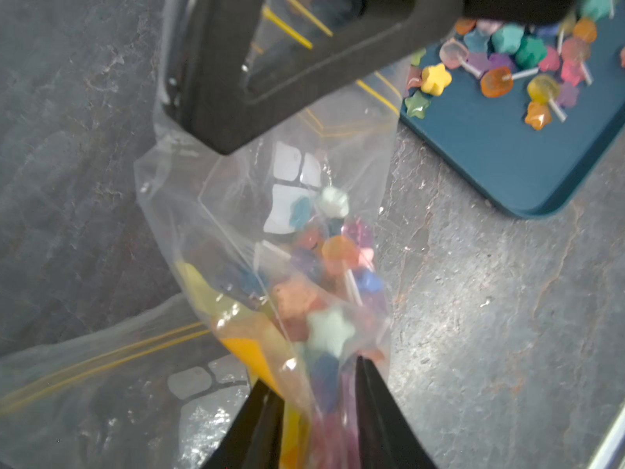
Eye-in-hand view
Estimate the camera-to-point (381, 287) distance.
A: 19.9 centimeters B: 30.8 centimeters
A
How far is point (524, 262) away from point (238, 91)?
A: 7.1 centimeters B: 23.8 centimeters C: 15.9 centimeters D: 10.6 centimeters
B
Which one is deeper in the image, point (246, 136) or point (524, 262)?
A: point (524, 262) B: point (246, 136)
A
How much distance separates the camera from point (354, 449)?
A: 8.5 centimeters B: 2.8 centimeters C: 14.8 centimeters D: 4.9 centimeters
A
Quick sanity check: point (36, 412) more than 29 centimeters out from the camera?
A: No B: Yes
A
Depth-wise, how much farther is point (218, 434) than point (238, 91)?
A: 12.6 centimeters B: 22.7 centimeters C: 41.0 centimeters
A
